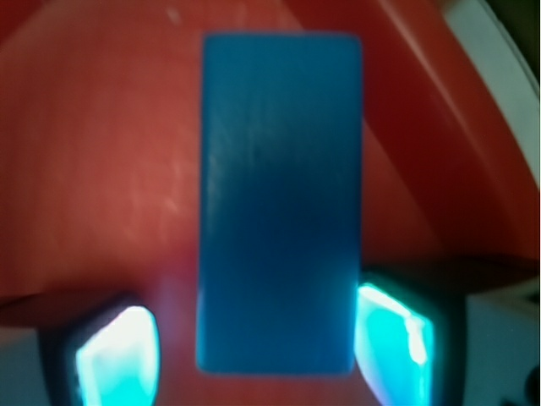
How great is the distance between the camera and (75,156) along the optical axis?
6.9 centimetres

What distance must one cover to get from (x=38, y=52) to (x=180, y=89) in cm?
4.0

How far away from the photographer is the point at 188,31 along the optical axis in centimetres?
6.9

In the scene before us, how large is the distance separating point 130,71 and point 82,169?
2.8 centimetres

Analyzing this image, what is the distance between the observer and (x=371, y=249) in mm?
72

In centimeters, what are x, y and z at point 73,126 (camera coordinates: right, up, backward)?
(-4.7, 2.1, -6.9)

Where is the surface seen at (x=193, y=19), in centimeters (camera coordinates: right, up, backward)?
(-1.6, 4.8, -6.9)

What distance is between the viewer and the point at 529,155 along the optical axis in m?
0.07

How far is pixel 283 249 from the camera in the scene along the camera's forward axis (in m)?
0.06

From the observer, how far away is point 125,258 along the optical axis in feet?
0.23

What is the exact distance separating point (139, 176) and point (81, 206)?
0.056 feet

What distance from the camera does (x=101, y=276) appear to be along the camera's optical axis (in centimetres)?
7.1

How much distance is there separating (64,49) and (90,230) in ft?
0.16

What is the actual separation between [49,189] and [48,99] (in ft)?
0.08

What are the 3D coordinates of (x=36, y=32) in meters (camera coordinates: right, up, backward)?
(-0.059, 0.047, -0.067)

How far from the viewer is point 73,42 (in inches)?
2.67

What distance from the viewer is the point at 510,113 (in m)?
0.07

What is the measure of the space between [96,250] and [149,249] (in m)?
0.01
